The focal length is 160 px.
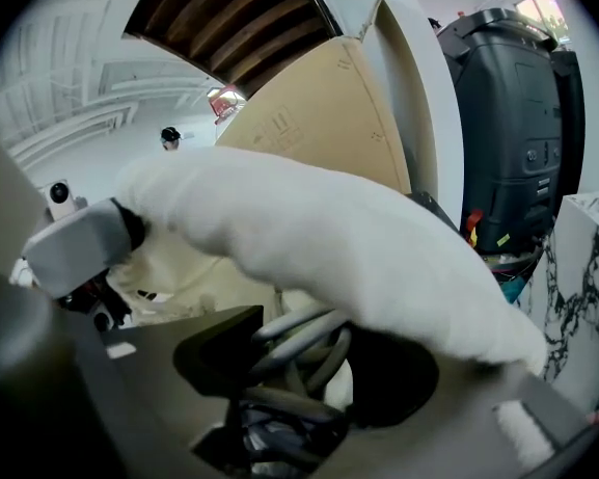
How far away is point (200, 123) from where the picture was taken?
2228 millimetres

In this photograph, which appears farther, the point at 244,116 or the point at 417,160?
the point at 417,160

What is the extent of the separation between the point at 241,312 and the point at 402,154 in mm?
322

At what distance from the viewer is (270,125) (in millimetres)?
245

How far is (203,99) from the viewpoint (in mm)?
2138

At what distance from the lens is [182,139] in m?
2.000

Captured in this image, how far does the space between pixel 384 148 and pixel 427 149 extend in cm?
32.8

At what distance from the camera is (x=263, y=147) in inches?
11.16

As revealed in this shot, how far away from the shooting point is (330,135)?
9.05 inches

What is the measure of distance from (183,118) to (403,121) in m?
3.285

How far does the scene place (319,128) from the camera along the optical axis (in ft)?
0.744

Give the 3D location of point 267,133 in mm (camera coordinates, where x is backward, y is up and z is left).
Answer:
(-259, 201, 63)

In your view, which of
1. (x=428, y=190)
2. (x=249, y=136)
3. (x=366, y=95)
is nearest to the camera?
(x=366, y=95)

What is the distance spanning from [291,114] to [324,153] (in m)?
0.089

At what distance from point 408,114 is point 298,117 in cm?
49.2

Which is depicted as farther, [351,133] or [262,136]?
[262,136]

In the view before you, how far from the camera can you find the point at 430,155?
1.173ft

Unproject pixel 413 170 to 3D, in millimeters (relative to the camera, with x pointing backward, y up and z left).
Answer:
(-544, 291, -491)

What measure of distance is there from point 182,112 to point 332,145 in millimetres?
3369

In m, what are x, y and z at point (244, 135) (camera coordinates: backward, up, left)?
(-0.275, 0.212, 0.115)

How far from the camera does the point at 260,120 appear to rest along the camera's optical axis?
0.795ft

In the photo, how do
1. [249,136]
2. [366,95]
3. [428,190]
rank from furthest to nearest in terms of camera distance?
[428,190] → [249,136] → [366,95]

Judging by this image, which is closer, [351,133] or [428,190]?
[351,133]
